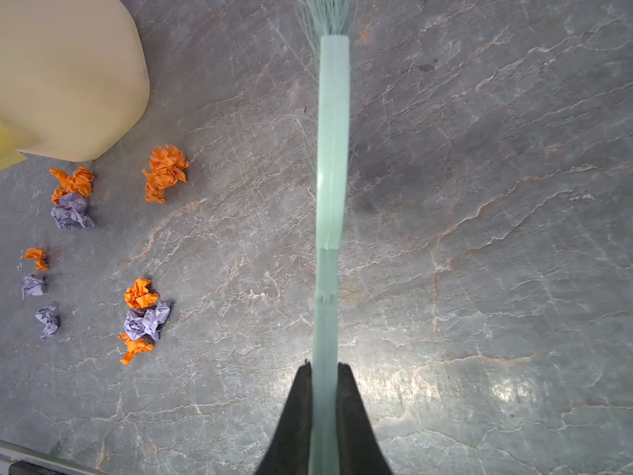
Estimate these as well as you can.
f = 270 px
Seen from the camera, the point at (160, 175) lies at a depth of twenty-nine centimetres.
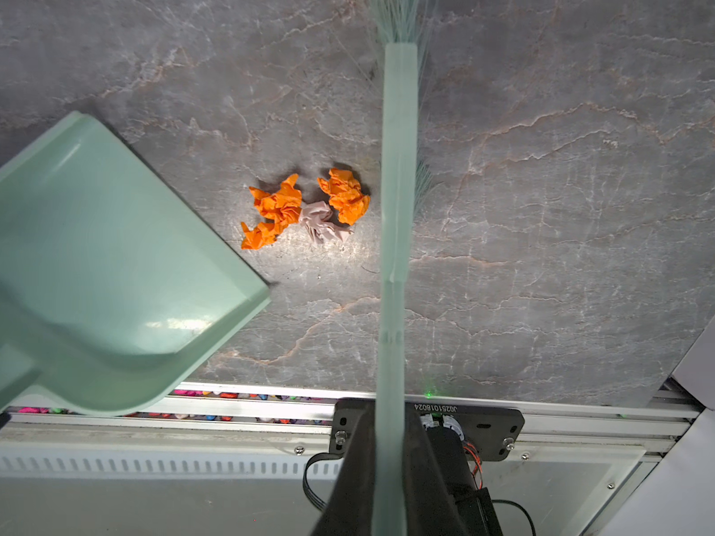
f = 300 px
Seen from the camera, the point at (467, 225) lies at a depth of twenty-one centimetres.
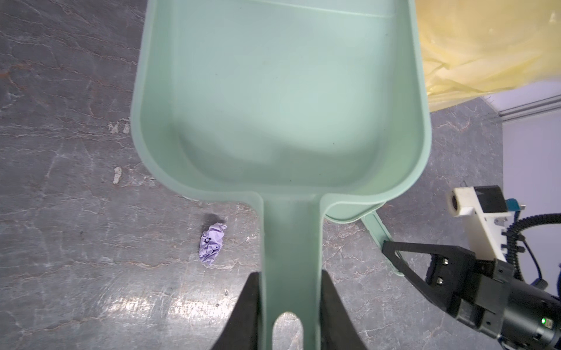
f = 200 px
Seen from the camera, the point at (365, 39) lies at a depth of twelve centimetres.
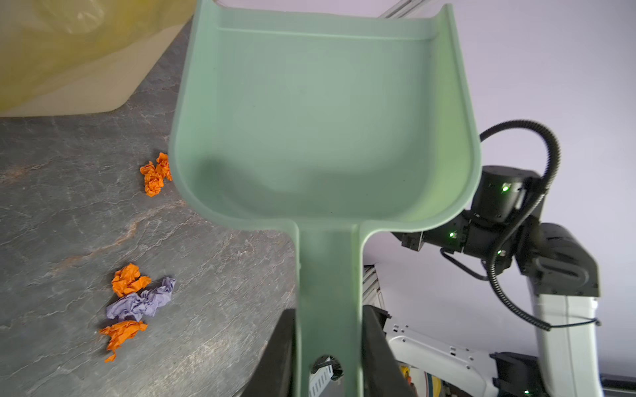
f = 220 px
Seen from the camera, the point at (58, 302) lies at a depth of twenty-four centimetres.
